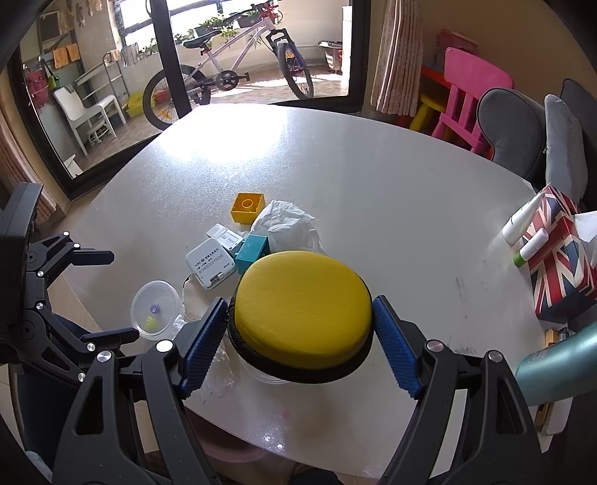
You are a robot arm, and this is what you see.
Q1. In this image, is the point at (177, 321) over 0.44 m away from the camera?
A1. No.

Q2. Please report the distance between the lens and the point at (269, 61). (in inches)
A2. 81.5 in.

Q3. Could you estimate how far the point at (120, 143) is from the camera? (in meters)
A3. 1.451 m.

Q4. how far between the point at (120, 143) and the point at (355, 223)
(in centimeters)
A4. 222.1 cm.

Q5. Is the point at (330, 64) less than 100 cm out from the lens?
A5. No.

